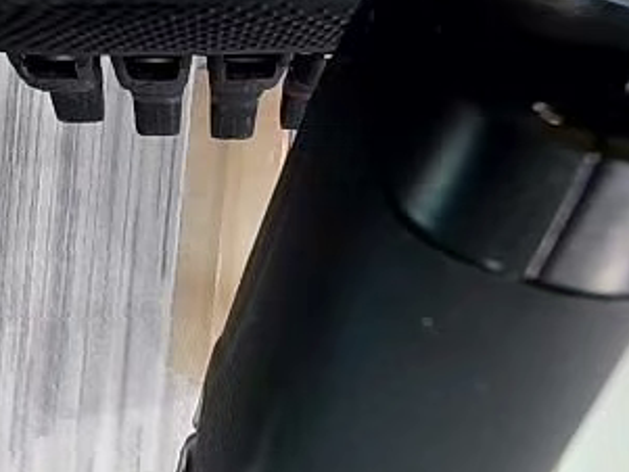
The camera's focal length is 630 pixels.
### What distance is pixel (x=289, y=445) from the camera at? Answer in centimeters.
6.4

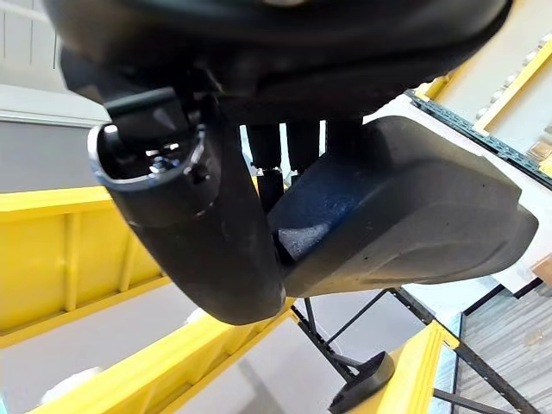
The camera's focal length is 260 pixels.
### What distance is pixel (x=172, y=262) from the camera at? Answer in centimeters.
6.5

